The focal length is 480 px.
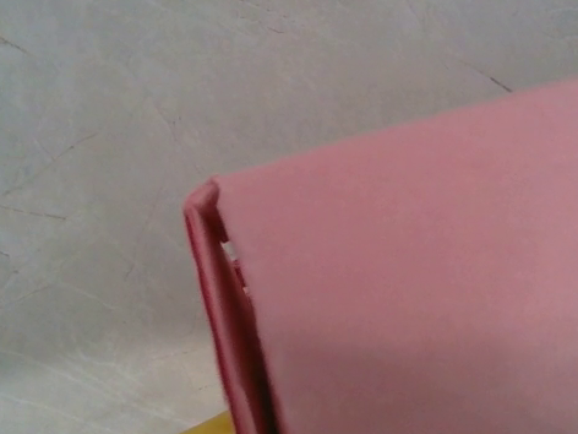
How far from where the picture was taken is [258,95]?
14.5 centimetres

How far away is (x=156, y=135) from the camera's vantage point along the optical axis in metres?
0.137

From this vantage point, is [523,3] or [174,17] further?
[523,3]

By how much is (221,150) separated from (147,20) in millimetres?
42

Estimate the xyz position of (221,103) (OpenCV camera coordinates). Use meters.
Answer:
(-0.020, -0.033, 0.142)

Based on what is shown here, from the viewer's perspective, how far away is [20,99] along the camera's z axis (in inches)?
5.13

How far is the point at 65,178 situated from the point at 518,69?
149mm

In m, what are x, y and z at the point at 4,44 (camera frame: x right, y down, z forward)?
(-0.076, -0.046, 0.131)

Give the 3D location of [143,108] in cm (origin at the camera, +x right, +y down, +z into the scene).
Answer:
(-4.1, -3.0, 13.7)

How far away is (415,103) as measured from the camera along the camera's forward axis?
156mm

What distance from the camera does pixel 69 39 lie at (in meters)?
0.134

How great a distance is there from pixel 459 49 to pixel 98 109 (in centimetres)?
11.5

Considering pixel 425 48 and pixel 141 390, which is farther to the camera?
pixel 425 48

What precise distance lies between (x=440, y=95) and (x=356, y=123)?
1.22 inches

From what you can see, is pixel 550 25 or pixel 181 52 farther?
pixel 550 25

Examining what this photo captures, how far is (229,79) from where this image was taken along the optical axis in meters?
0.143

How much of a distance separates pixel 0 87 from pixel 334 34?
96mm

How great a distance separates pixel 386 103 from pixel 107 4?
0.087 metres

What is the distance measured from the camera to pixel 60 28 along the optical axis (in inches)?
5.28

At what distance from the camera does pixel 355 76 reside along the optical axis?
0.152m

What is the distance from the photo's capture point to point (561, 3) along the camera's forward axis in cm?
17.2
